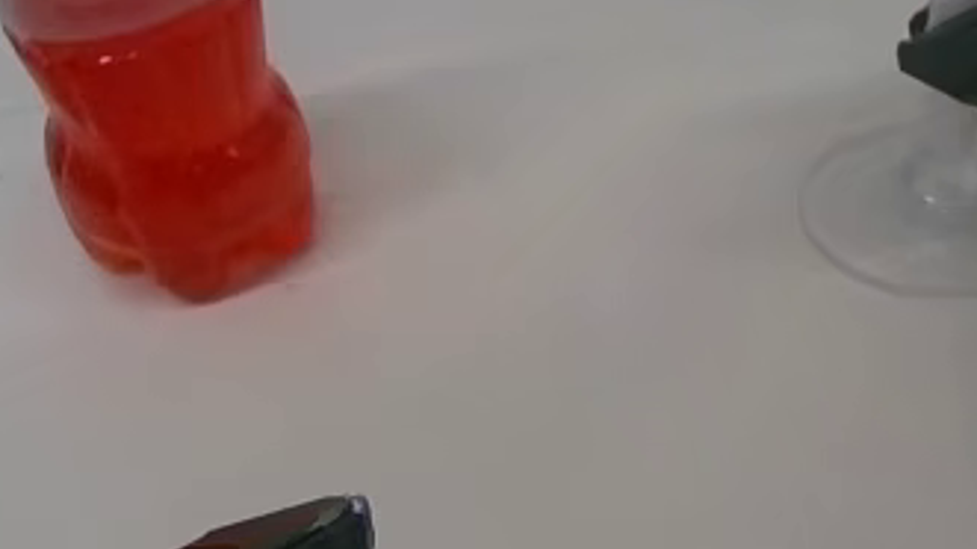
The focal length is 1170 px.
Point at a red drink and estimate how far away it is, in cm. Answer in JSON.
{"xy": [137, 28], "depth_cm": 23.2}
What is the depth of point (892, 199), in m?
0.284
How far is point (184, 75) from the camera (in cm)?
24.2
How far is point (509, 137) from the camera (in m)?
0.307
